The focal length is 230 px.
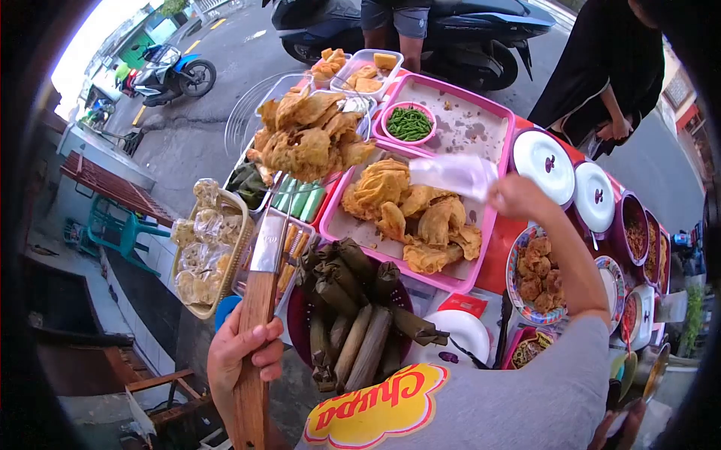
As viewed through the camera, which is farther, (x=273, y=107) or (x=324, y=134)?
(x=273, y=107)

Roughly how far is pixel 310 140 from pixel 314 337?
331 mm

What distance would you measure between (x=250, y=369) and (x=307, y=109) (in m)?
0.37

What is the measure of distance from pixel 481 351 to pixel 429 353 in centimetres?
12.1

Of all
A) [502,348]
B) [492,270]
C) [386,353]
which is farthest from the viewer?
[492,270]

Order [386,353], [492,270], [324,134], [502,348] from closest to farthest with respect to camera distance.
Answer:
1. [324,134]
2. [386,353]
3. [502,348]
4. [492,270]

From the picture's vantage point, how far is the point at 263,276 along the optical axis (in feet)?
0.75

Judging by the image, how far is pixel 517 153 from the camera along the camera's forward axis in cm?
44.5

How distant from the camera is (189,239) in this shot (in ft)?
1.70

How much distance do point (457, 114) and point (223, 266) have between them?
748mm

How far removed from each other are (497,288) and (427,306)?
0.568 ft

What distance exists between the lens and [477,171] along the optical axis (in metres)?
0.41

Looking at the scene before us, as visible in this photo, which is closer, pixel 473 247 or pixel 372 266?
pixel 372 266

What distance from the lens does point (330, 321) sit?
43.3 centimetres

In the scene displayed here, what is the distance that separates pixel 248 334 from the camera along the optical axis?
6.88 inches

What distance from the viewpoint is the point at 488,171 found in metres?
0.42

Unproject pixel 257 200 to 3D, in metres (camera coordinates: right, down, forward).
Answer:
(-0.297, -0.087, 0.559)

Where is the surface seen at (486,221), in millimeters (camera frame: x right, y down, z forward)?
(269, -29, 484)

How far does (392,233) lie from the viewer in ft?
1.61

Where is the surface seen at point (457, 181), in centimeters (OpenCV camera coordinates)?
(17.0, -10.1, 41.7)

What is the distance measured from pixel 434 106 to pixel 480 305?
54.9cm

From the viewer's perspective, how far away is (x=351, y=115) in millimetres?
350

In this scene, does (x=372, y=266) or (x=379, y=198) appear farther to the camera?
(x=379, y=198)
